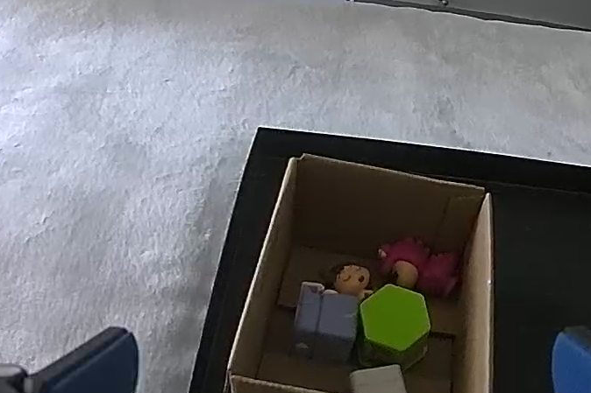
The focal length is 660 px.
quick one: does the white block near <378, 382> move right or left to get to the black tray near <587, 251>?
Right.
If the robot picked up the green hexagon block near <392, 314>, which way would it have to carry it in the image to reach the cardboard box near <334, 212>, down or up?
Up.
The green hexagon block near <392, 314> doesn't move. Which way, right or left, does the black tray near <587, 251> need to travel in the image to reach it?
Left.
